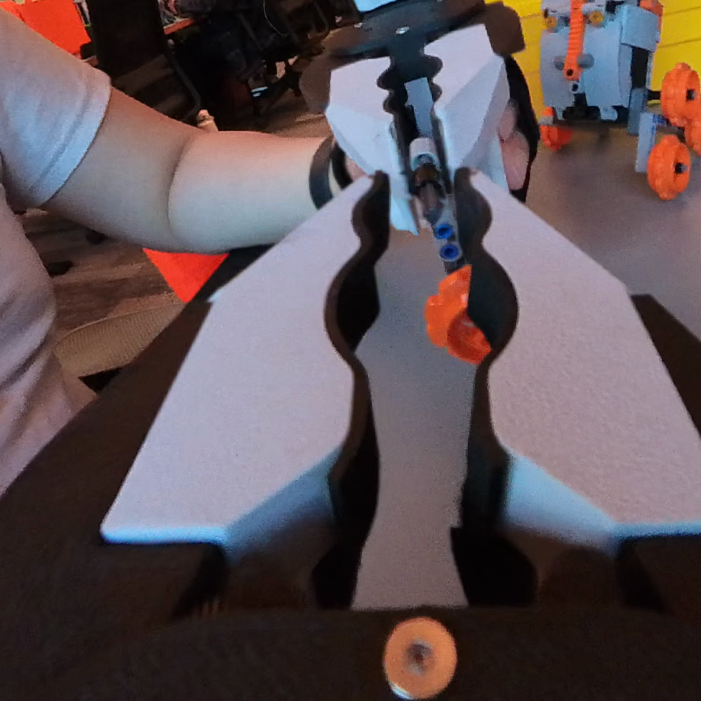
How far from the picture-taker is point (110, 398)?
0.09 metres

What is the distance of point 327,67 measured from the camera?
0.798 feet

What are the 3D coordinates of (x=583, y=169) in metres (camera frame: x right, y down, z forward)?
(0.176, -0.138, 0.430)

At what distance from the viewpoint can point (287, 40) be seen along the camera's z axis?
11.006 feet

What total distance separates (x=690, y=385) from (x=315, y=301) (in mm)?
54

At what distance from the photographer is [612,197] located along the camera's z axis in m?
0.39

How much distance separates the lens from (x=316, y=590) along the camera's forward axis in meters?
0.25

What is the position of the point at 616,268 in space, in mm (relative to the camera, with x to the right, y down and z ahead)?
(149, -48, 326)

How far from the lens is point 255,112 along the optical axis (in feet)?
11.92

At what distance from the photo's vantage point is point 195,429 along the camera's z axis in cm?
8.1

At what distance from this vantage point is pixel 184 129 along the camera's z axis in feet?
1.52

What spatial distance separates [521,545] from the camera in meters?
0.08

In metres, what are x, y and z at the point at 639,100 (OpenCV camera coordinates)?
(0.185, -0.162, 0.354)
